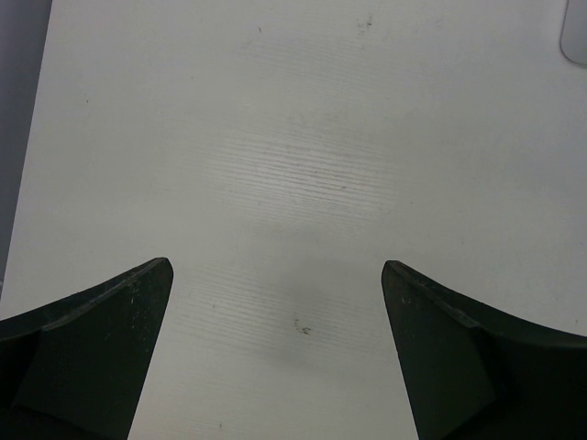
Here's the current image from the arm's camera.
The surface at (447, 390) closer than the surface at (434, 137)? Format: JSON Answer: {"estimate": true}
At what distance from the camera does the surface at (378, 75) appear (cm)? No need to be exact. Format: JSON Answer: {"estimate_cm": 31}
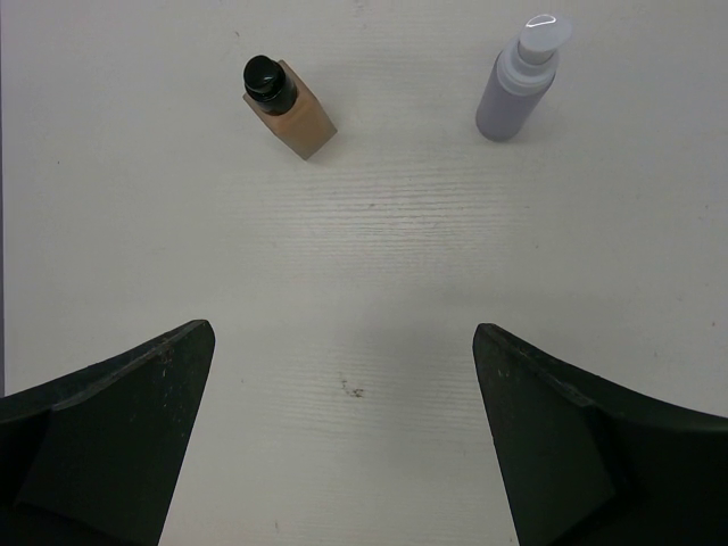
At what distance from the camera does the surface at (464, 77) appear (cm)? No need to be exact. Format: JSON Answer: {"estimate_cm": 29}
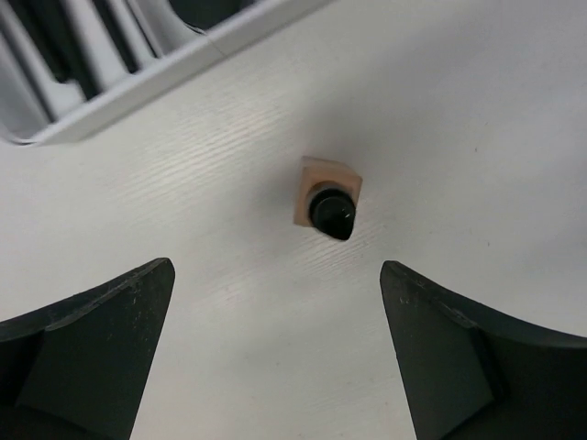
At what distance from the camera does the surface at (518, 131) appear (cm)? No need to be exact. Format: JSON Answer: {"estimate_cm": 23}
